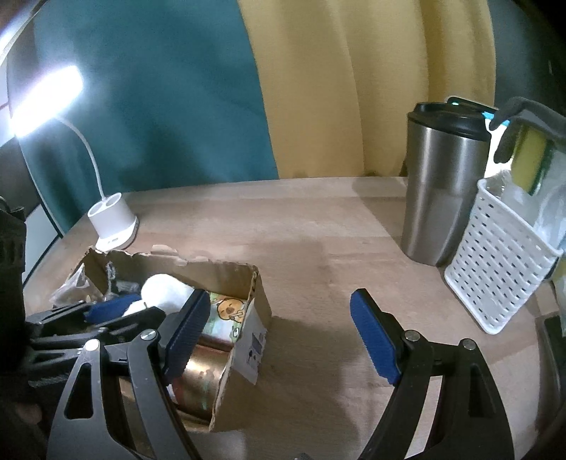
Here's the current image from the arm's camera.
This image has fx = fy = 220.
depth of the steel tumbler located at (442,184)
0.148 meters
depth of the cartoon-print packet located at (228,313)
0.167 meters
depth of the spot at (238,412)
0.110 meters
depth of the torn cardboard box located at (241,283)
0.172 meters
